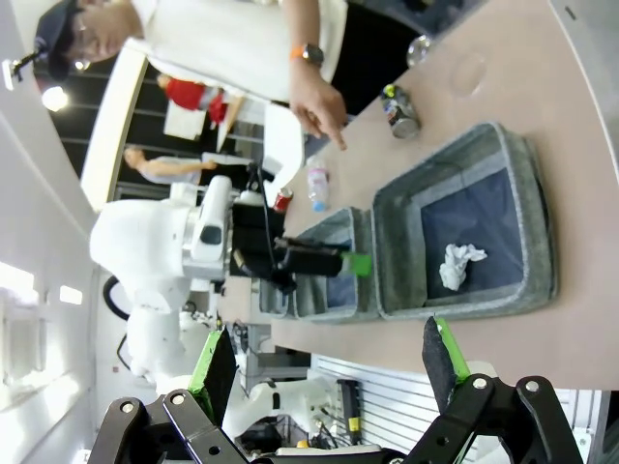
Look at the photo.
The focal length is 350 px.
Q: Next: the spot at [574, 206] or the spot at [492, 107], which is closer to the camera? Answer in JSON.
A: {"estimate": "spot at [574, 206]"}
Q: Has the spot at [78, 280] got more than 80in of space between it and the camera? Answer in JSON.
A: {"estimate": true}
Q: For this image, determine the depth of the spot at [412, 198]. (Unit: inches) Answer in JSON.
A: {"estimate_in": 23.9}
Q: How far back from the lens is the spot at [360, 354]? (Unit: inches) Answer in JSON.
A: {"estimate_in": 29.0}
